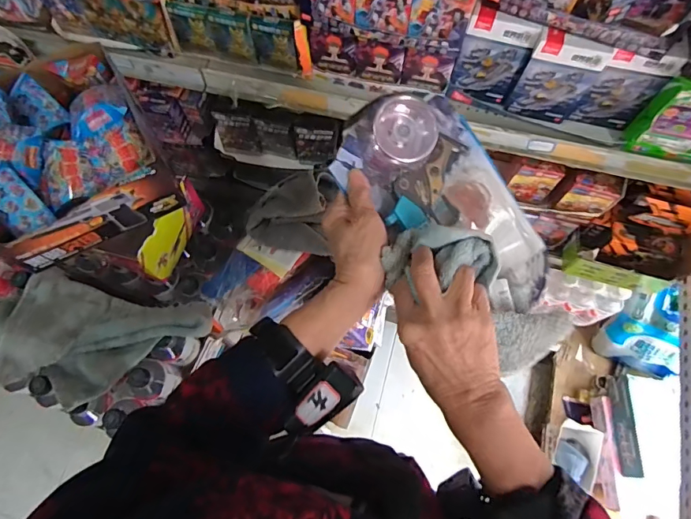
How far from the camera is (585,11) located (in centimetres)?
55.5

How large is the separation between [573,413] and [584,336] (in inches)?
9.28

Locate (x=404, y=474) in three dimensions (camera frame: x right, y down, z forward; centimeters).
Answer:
(4.6, 16.8, 35.3)

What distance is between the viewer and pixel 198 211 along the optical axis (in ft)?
2.49

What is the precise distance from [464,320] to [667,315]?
996 mm

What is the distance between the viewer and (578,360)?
4.311 ft

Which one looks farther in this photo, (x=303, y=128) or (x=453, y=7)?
(x=303, y=128)

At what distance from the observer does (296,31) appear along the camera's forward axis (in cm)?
64.4

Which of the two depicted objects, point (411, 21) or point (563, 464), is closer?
point (411, 21)

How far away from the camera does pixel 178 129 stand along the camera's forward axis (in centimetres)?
83.8

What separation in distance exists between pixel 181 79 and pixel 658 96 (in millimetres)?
731

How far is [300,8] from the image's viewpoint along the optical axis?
0.61 m

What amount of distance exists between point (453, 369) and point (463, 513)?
0.367 feet

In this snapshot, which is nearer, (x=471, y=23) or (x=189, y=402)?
(x=189, y=402)

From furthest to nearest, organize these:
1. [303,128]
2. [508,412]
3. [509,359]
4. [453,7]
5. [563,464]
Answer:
[563,464], [303,128], [453,7], [509,359], [508,412]

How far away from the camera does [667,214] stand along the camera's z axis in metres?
0.78

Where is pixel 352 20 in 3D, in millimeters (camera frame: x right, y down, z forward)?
(9, -322, 598)

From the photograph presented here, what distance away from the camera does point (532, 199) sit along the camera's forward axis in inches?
32.17

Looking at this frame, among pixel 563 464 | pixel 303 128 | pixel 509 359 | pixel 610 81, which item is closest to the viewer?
pixel 509 359

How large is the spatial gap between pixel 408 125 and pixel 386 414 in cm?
110.7

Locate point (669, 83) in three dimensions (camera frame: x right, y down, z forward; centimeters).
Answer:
(42.5, -23.2, 59.3)

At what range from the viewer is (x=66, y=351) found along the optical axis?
678 millimetres

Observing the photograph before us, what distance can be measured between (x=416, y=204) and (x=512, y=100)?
38.9cm
